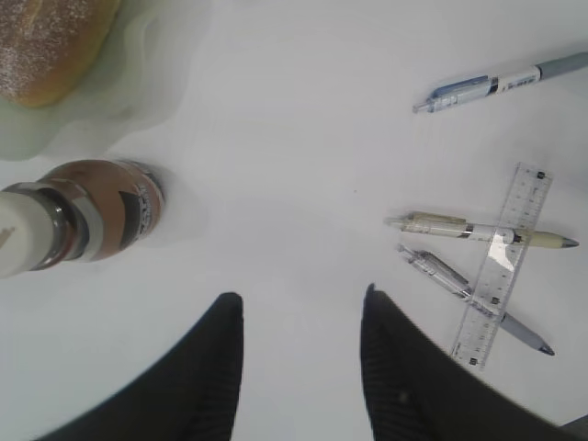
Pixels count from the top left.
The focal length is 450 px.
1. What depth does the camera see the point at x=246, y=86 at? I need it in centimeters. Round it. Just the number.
32
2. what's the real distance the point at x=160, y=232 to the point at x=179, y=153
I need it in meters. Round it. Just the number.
0.06
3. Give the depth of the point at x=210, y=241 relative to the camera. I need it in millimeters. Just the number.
334
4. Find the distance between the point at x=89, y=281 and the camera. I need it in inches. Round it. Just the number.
13
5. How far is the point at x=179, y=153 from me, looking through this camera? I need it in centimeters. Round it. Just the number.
33
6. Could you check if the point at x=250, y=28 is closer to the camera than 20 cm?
No
